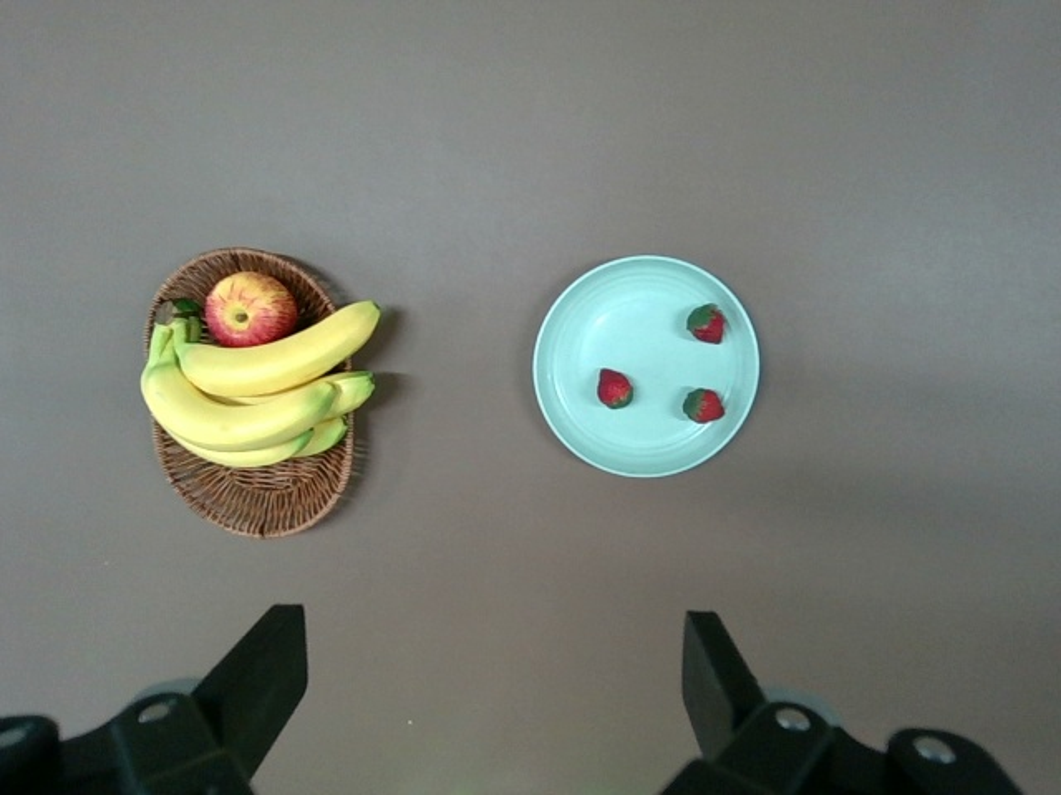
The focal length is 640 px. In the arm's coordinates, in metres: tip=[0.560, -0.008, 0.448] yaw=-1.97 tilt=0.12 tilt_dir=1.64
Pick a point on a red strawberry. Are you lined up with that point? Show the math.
Red strawberry: at (614, 388)
Spot straight below the gripper: (573, 404)
Offset right in the image ≈ 0.037 m
Offset up in the image ≈ 0.017 m
Image right, in the arm's axes = (cos(yaw), sin(yaw)) = (cos(-1.97), sin(-1.97)) = (-0.389, -0.921)
Image up, in the arm's axes = (-sin(yaw), cos(yaw)) = (0.921, -0.389)
Move = offset right × image right + offset up × image up = 0.037 × (-0.389, -0.921) + 0.017 × (0.921, -0.389) = (0.001, -0.041) m
Goal = tip + move = (0.560, -0.008) + (0.001, -0.041) = (0.561, -0.049) m
Length of the move = √(0.001² + (-0.041)²) = 0.041 m
Lined up (within 0.02 m)? 0.041 ≥ 0.02, so no
